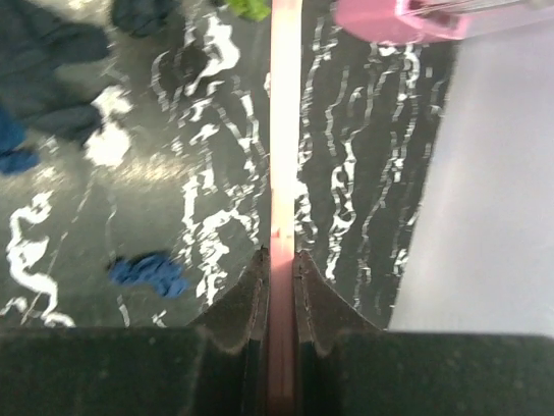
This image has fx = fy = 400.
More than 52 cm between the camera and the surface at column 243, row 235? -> nope
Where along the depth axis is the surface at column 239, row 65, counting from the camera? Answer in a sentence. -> The distance between the lens and the surface at column 239, row 65 is 31 cm.
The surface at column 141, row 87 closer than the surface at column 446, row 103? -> yep
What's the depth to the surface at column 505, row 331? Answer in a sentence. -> The estimated depth of the surface at column 505, row 331 from the camera is 42 cm.
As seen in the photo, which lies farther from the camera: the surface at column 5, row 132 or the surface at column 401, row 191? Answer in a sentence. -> For the surface at column 5, row 132 versus the surface at column 401, row 191, the deeper object is the surface at column 401, row 191.
